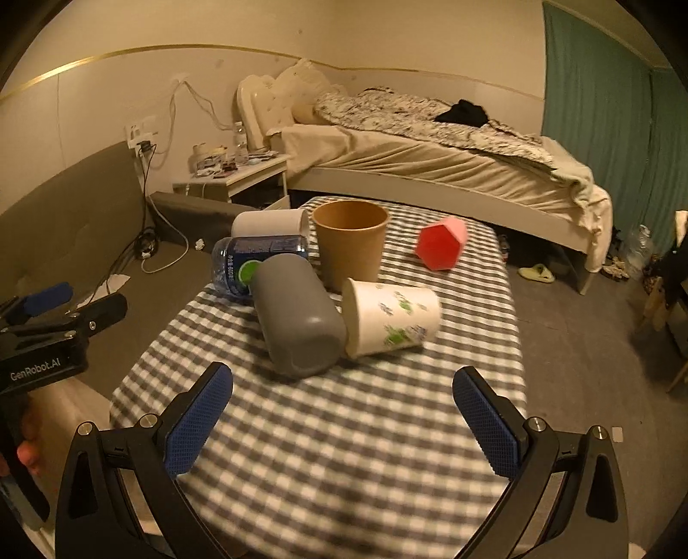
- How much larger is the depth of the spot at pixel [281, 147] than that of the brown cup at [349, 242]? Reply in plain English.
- The gap is 1.029 meters.
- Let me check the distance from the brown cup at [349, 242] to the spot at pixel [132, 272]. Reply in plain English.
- Straight line: 0.848 meters.
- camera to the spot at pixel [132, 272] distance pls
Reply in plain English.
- Somewhere near 0.696 meters.
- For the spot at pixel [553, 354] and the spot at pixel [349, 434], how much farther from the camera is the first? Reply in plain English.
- Estimated 0.621 meters.
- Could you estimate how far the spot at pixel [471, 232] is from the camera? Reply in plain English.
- The spot at pixel [471, 232] sits about 0.446 meters away.
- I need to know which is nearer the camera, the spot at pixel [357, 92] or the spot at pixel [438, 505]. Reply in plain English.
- The spot at pixel [438, 505], it seems.
